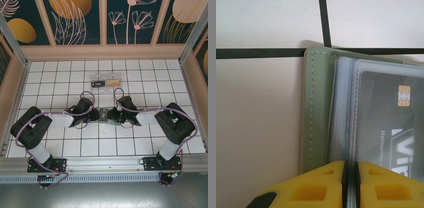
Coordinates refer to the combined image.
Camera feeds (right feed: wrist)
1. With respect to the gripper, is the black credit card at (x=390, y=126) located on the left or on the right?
Hmm, right.
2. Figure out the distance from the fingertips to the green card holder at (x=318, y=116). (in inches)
1.2 inches.
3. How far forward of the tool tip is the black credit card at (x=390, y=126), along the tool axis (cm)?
Approximately 1.8 centimetres.
